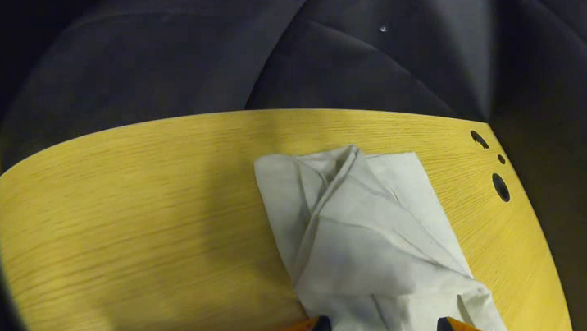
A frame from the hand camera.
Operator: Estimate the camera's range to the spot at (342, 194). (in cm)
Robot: 15.7
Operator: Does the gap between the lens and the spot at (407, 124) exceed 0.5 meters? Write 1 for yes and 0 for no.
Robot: 0
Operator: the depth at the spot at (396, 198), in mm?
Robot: 188
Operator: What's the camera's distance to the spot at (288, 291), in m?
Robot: 0.124
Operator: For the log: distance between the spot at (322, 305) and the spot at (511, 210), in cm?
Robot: 36.2
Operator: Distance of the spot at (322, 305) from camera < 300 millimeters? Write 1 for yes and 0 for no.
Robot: 1
